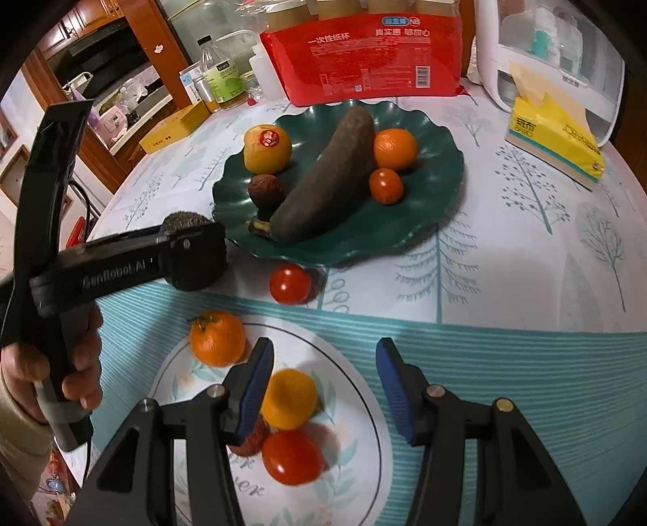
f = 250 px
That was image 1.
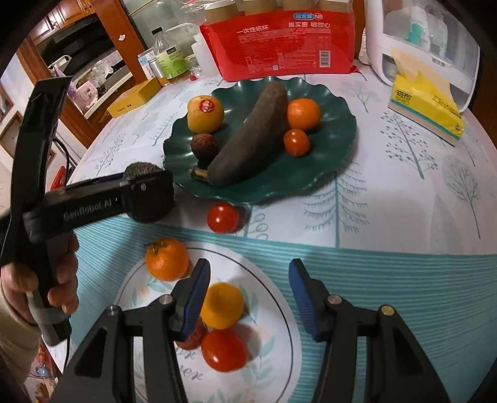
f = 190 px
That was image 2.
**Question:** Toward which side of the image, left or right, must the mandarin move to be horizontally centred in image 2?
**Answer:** right

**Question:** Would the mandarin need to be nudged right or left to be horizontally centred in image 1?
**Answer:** right

